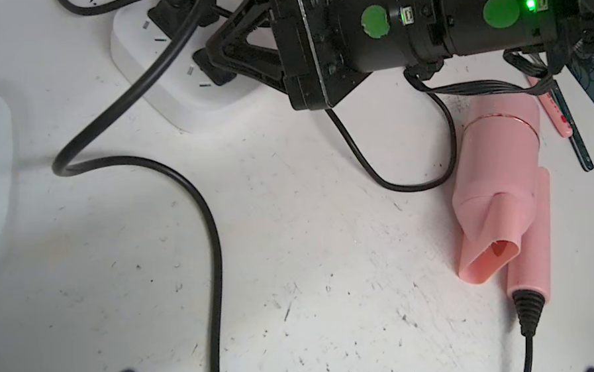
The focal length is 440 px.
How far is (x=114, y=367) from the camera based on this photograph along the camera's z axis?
0.255 metres

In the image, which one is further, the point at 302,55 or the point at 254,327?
the point at 254,327

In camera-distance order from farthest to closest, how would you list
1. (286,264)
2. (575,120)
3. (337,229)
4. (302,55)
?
(575,120), (337,229), (286,264), (302,55)

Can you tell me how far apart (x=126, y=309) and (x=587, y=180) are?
463mm

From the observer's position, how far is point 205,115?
0.304m

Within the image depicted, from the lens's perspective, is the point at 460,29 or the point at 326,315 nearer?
the point at 460,29

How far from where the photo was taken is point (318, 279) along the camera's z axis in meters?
0.310

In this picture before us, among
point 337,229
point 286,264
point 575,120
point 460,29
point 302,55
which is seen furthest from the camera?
point 575,120

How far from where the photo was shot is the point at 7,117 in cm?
25.6

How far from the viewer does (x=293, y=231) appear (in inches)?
12.50

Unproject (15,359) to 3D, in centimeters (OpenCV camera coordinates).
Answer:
(-13.1, 7.5, 24.4)

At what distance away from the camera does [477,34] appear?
7.21 inches

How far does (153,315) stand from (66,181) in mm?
89

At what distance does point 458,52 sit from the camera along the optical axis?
0.642ft

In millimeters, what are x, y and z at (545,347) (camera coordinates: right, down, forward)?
(202, 122, 351)

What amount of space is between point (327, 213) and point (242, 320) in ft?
0.302

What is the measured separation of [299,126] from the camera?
1.168 ft

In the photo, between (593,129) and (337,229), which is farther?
(593,129)

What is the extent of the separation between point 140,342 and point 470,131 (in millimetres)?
285

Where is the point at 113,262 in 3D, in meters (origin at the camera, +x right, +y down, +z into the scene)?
(-0.100, 0.038, 0.274)

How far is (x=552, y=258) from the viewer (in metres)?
0.395

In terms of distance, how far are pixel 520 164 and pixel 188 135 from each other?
25.0cm

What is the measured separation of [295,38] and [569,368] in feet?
1.094
